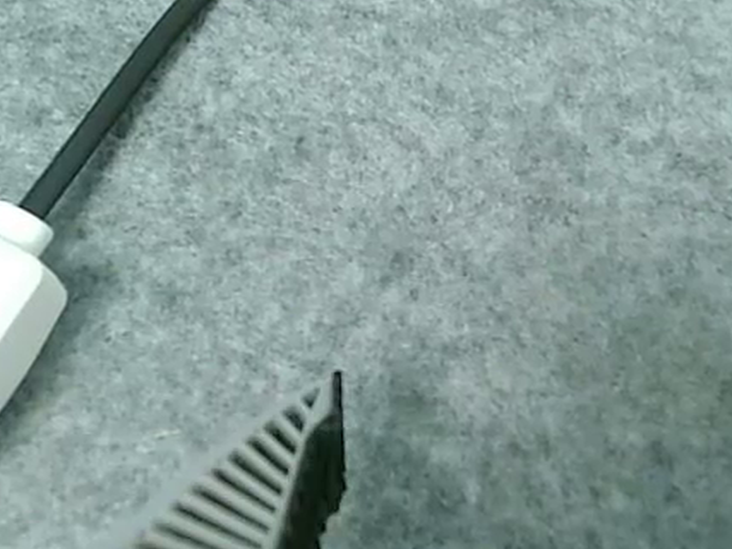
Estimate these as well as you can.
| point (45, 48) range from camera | 174 mm. |
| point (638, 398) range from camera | 160 mm. |
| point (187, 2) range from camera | 176 mm. |
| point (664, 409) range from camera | 160 mm. |
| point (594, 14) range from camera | 189 mm. |
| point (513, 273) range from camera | 166 mm. |
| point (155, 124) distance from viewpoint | 171 mm. |
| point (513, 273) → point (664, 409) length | 43 mm. |
